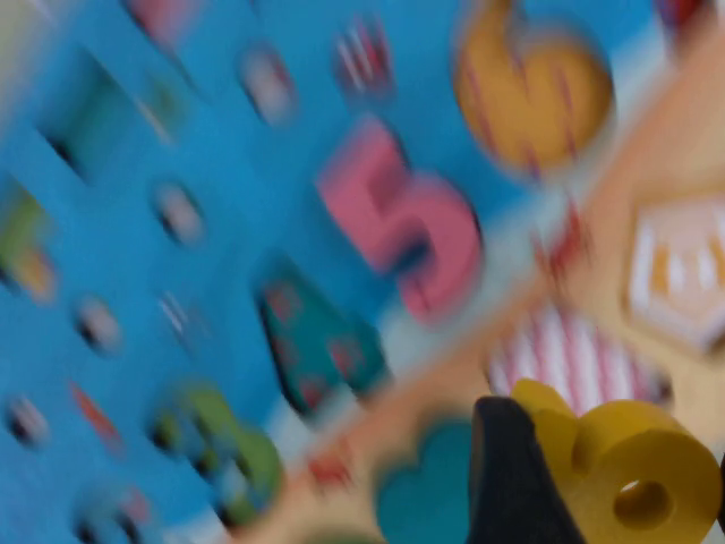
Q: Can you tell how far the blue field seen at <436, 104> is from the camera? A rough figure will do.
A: 18 centimeters.
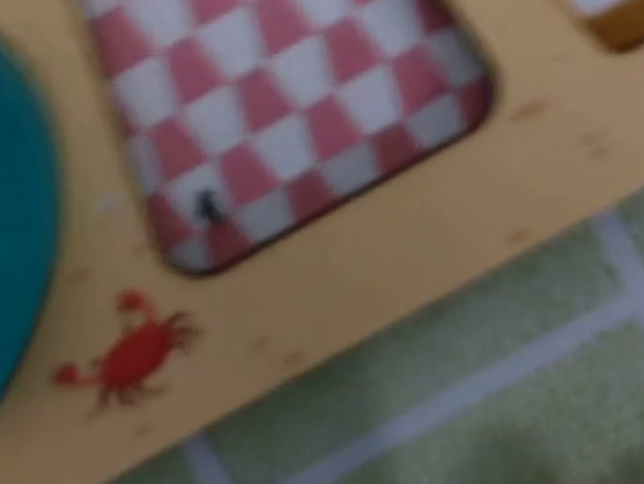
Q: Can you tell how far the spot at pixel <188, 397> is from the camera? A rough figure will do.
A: 12 centimeters.
